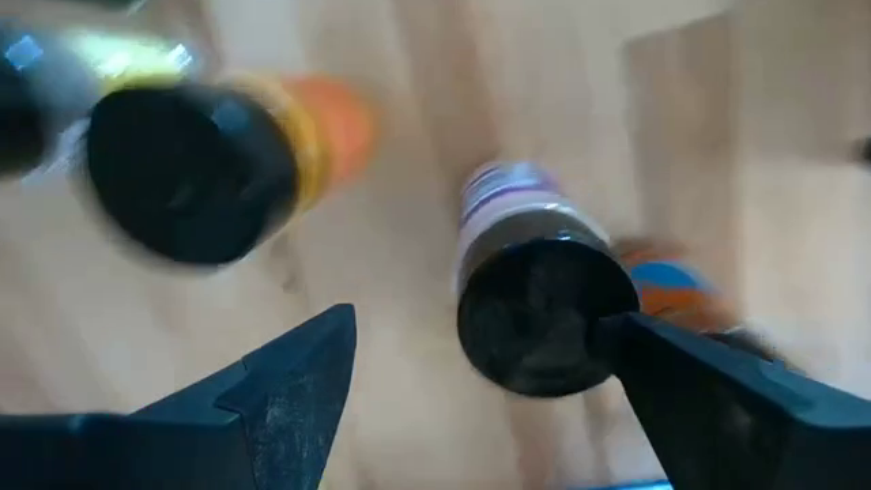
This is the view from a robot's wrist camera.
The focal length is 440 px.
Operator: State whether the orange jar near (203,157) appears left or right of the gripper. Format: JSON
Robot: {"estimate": "left"}
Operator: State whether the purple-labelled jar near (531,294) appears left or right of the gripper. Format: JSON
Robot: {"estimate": "right"}
